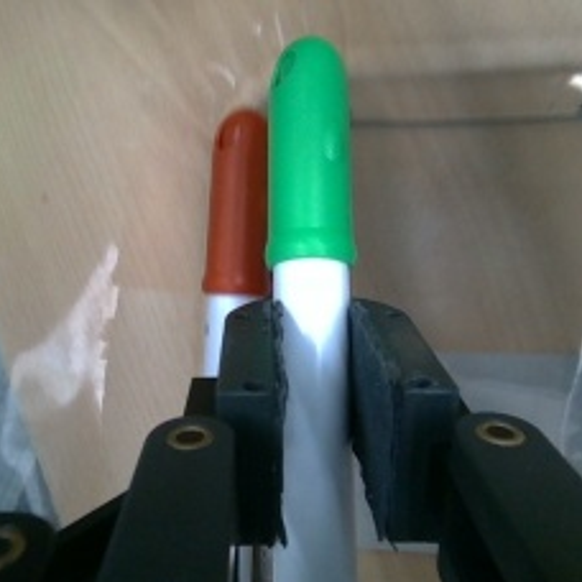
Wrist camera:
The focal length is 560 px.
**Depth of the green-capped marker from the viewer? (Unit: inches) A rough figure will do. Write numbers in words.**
Four inches.

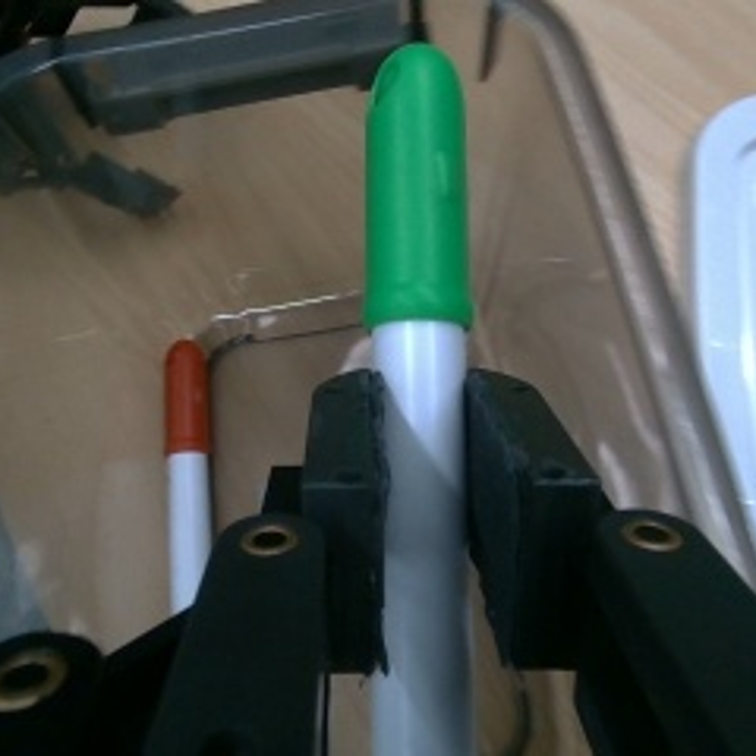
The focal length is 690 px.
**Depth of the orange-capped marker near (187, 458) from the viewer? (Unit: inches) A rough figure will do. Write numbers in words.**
Ten inches.

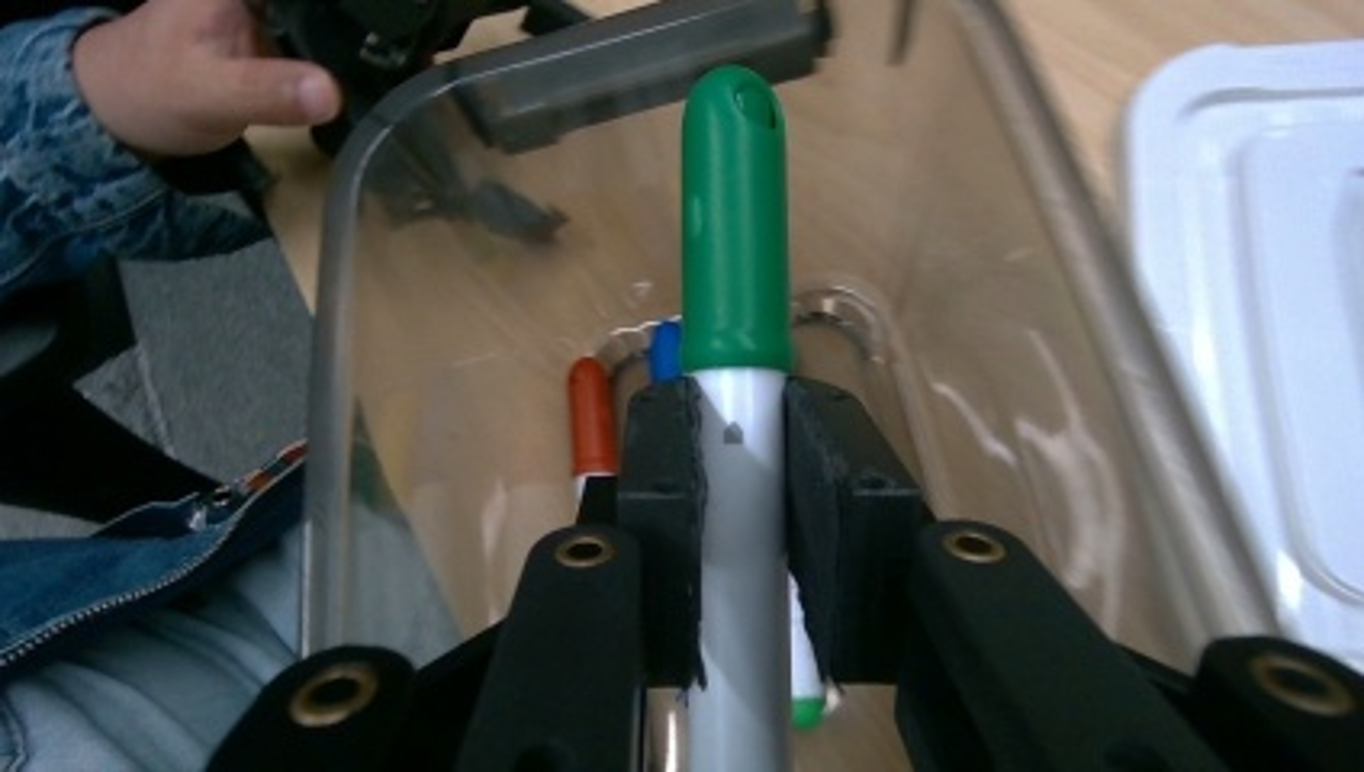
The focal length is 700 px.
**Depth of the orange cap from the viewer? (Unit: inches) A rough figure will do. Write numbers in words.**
Ten inches.

